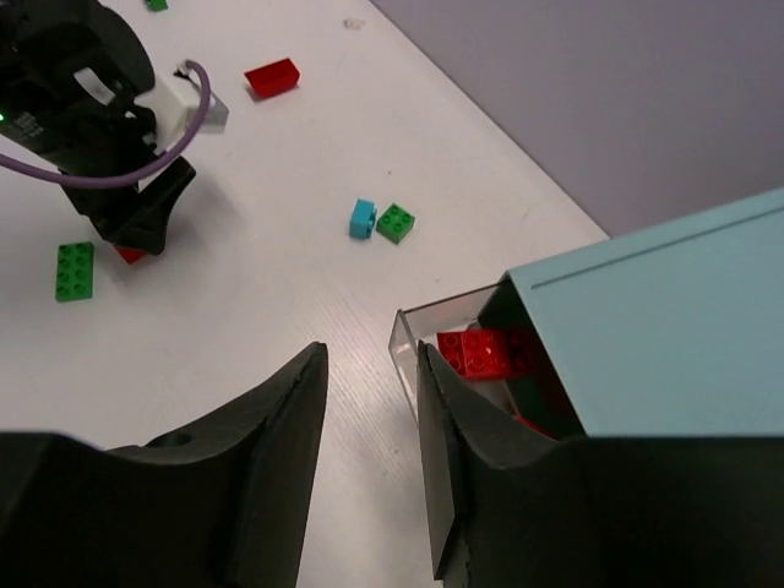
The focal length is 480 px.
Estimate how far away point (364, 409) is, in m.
0.475
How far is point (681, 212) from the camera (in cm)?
49.3
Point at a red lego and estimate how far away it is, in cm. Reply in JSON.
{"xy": [276, 79], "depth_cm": 60.5}
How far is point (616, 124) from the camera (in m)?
0.499
